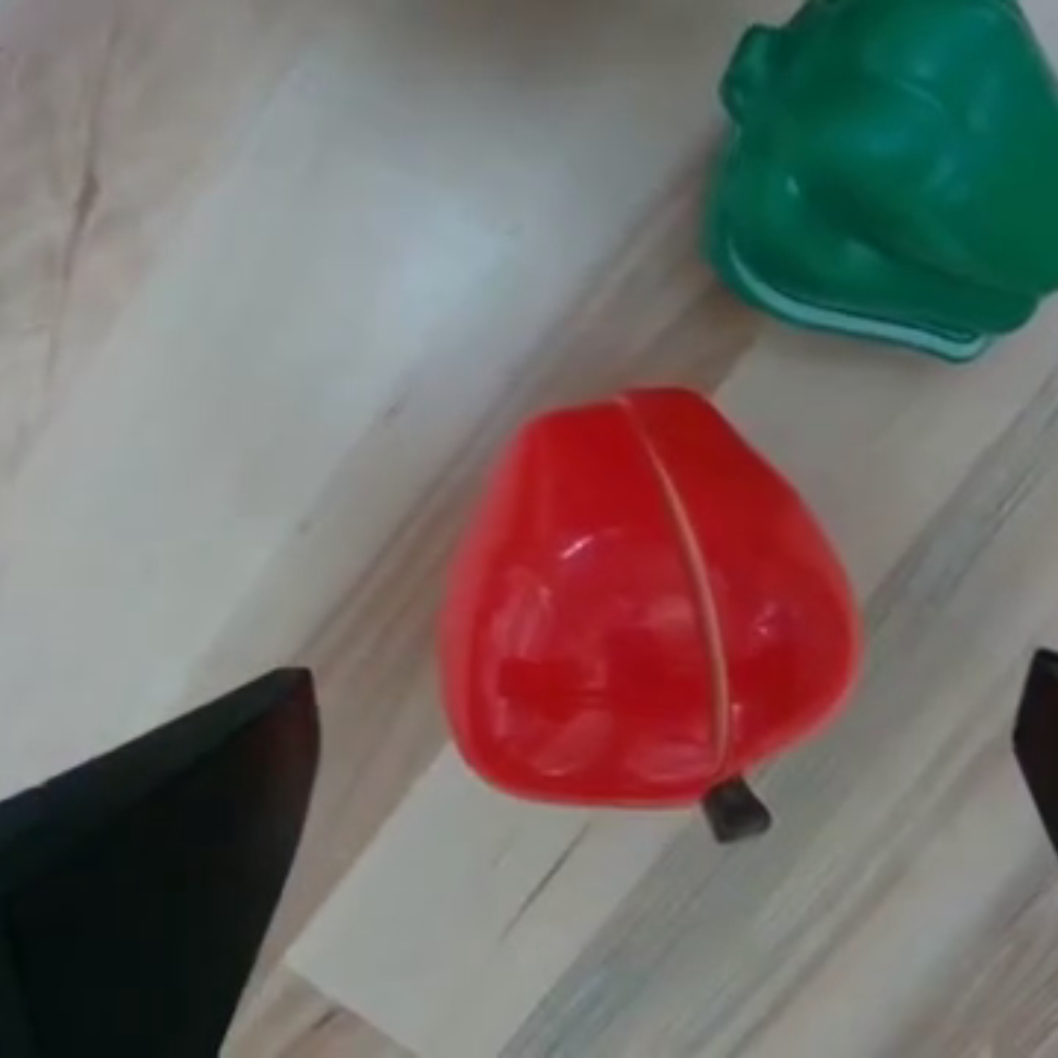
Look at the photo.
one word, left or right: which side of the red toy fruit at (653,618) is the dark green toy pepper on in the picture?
Right.
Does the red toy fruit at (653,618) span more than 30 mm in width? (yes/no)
Yes.
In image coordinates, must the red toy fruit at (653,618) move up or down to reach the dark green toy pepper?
Up.
